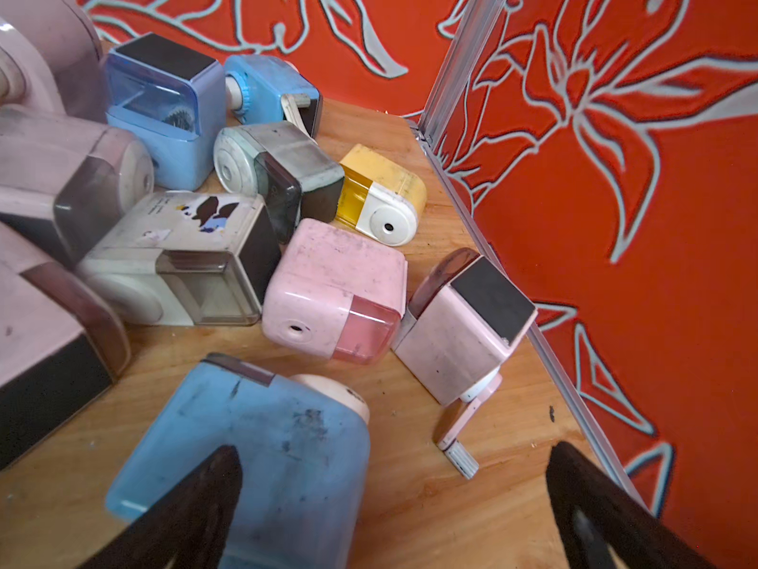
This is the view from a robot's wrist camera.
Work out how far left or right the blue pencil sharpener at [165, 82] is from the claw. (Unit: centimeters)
14.8 cm left.
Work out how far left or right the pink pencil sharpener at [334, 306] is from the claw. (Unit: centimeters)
3.6 cm left.
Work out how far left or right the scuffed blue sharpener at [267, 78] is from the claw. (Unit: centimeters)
12.0 cm left.
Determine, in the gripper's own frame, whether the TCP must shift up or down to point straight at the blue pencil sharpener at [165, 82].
Up.
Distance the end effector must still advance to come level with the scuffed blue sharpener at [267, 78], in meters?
0.273 m.
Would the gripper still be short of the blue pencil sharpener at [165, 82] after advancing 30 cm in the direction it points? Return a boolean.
False
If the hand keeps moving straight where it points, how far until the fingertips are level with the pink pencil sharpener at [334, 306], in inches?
3.6 in.
